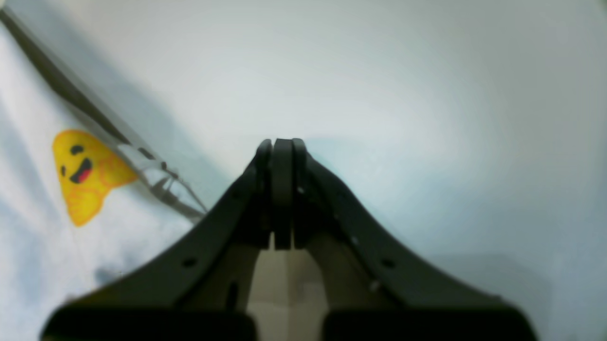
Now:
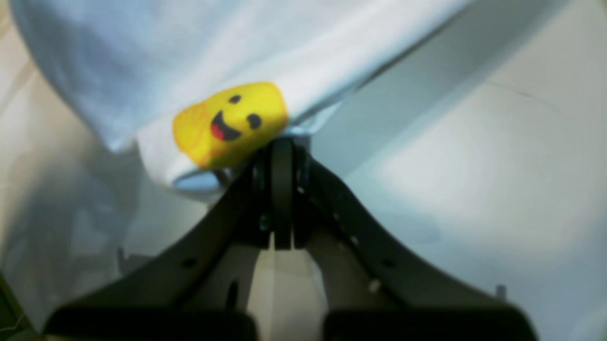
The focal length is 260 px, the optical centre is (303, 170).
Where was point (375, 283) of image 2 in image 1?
on the gripper
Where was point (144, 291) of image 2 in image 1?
on the gripper
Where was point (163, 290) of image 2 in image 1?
on the gripper
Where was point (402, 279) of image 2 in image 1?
on the gripper
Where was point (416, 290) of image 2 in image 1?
on the gripper
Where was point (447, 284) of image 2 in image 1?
on the gripper
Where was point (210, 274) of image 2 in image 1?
on the gripper
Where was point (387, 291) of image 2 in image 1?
on the gripper
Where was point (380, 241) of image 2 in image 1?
on the gripper
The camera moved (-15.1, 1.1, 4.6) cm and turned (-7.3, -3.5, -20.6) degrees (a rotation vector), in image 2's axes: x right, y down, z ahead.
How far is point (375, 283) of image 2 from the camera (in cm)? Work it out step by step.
Match in image 1: it moves with the camera, so can't triangulate
Depth by eye: about 5.3 cm
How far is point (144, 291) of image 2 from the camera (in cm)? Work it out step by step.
Match in image 1: it moves with the camera, so can't triangulate
Depth by eye: about 5.0 cm
